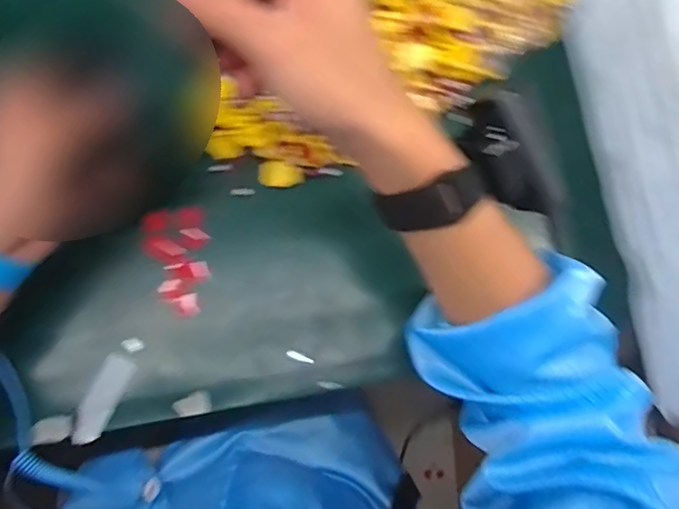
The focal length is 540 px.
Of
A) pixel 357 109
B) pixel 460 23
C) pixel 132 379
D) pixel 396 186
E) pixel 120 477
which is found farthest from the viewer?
pixel 120 477

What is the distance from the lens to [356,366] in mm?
398

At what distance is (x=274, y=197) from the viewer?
413mm

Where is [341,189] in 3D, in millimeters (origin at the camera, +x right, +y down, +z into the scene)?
(2, -50, 413)

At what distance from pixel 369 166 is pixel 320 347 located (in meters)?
0.173

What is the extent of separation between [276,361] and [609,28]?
1.168 ft

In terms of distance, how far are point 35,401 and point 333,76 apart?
0.307 meters

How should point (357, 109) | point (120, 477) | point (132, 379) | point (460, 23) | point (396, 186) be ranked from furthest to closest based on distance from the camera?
point (120, 477)
point (460, 23)
point (132, 379)
point (396, 186)
point (357, 109)

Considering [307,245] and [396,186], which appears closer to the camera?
[396,186]

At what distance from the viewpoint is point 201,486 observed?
500 mm

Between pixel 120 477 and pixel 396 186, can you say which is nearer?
pixel 396 186

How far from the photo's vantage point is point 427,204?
0.278m

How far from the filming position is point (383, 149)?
0.267m

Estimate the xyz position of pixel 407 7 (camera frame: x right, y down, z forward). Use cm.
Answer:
(5.5, -19.9, 43.9)

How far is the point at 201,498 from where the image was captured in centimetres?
48.5

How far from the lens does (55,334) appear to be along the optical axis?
1.270 feet

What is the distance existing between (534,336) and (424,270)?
0.079m

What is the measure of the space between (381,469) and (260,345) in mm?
243

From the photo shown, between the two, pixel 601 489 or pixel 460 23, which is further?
pixel 460 23

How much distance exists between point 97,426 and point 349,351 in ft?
0.600

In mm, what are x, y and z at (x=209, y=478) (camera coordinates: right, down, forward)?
(-121, 210, 509)

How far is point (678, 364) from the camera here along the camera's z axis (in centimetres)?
37.7

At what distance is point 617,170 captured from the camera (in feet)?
1.386
